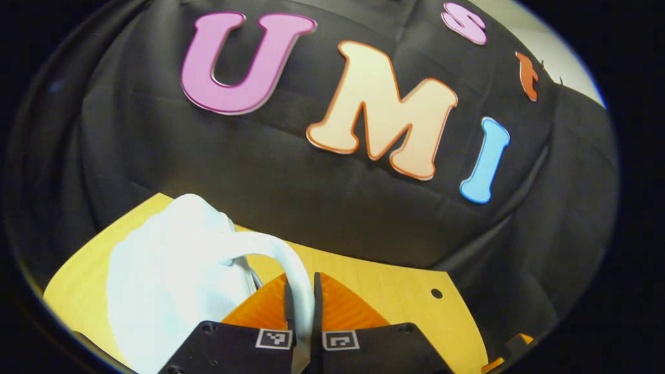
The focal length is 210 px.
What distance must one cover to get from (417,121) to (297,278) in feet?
1.546

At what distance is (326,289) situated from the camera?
111 mm

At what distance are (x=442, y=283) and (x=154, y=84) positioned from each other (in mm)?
1120

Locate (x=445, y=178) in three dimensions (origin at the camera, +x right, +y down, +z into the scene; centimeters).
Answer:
(31.6, -2.7, 51.6)

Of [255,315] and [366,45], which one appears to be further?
[366,45]

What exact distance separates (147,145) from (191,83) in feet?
0.797

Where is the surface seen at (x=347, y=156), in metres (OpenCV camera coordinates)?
(0.034, -0.079, 0.466)

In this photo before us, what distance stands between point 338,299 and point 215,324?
2.64 inches

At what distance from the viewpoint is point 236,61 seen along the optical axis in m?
0.341

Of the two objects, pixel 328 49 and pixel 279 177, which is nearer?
pixel 328 49

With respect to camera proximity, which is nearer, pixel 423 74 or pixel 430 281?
pixel 423 74

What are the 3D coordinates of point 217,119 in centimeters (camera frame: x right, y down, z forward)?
(-25.9, -17.8, 39.9)

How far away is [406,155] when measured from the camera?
18.89 inches

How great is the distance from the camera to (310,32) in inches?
13.10

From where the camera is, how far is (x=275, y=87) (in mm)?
383

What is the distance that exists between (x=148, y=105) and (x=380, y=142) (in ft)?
2.040

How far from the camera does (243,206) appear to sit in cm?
50.5

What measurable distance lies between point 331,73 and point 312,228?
43.9cm

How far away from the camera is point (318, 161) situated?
465 millimetres

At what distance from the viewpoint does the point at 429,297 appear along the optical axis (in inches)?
19.56

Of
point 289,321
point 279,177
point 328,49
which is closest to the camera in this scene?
point 289,321

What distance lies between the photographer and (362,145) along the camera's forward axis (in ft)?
1.506

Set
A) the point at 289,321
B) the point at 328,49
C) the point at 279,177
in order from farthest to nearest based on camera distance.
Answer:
the point at 279,177 → the point at 328,49 → the point at 289,321
